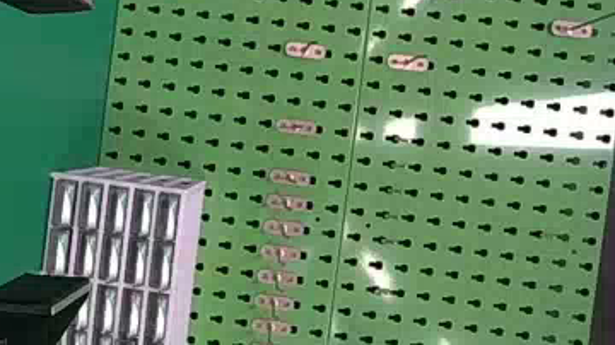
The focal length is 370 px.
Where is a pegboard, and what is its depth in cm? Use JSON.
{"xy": [545, 118], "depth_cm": 70.8}
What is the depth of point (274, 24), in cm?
75.3
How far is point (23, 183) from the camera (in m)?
0.528
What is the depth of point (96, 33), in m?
0.676
